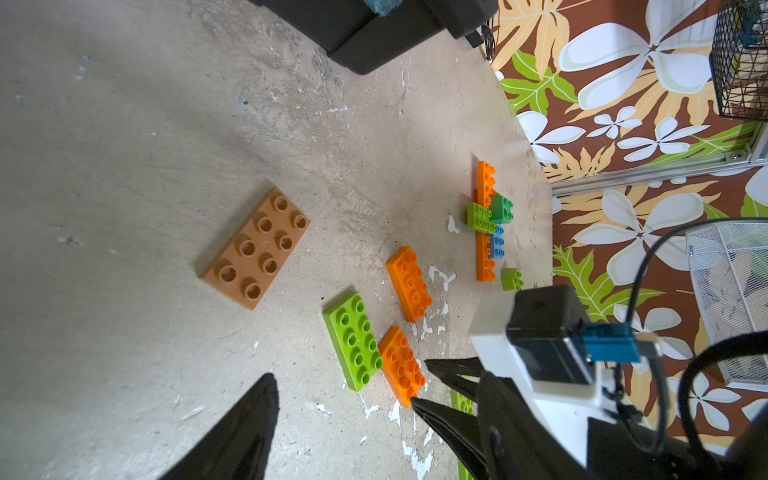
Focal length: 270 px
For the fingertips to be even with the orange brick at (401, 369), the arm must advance 4.0 in.
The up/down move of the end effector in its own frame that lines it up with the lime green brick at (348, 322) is 2.1 in down.
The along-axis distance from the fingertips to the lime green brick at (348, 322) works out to 3.4 in.
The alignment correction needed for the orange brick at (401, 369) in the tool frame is 0.7 in right and 4.7 in down.
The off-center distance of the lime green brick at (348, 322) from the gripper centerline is 0.9 in left.
